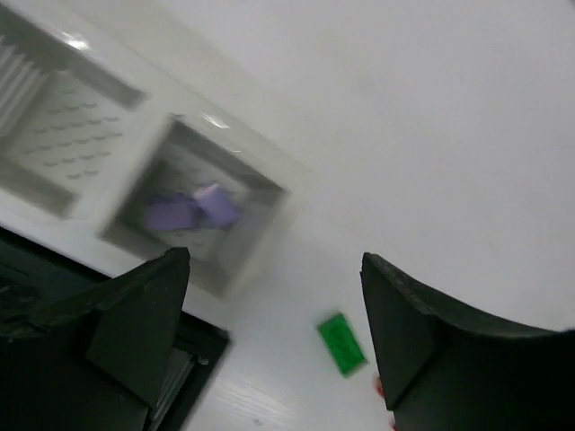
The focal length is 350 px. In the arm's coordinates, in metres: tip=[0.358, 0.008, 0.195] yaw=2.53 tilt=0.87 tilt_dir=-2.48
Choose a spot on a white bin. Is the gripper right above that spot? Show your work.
White bin: at (193, 211)
Going straight down, the gripper lands at: (225, 229)
Gap right in the picture ≈ -0.024 m
Gap up in the picture ≈ 0.013 m
Picture right, in the arm's axes = (cos(yaw), sin(yaw)) = (cos(2.53), sin(2.53)) = (-0.819, 0.574)
Picture up, in the arm's axes = (-sin(yaw), cos(yaw)) = (-0.574, -0.819)
Move = gap right × picture right + gap up × picture up = -0.024 × (-0.819, 0.574) + 0.013 × (-0.574, -0.819) = (0.012, -0.024) m
Target = tip + move = (0.358, 0.008) + (0.012, -0.024) = (0.370, -0.016) m
Distance to move = √(0.012² + (-0.024)²) = 0.027 m
Lined up (within 0.02 m)? 0.027 ≥ 0.02, so no
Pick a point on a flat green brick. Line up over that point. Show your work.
Flat green brick: at (341, 343)
Going straight down, the gripper lands at: (225, 229)
Gap right in the picture ≈ 0.126 m
Gap up in the picture ≈ -0.128 m
Picture right, in the arm's axes = (cos(yaw), sin(yaw)) = (cos(2.53), sin(2.53)) = (-0.819, 0.574)
Picture up, in the arm's axes = (-sin(yaw), cos(yaw)) = (-0.574, -0.819)
Move = gap right × picture right + gap up × picture up = 0.126 × (-0.819, 0.574) + (-0.128) × (-0.574, -0.819) = (-0.030, 0.177) m
Target = tip + move = (0.358, 0.008) + (-0.030, 0.177) = (0.328, 0.185) m
Distance to move = √((-0.030)² + 0.177²) = 0.180 m
Lined up before the move (within 0.02 m)? 0.180 ≥ 0.02, so no
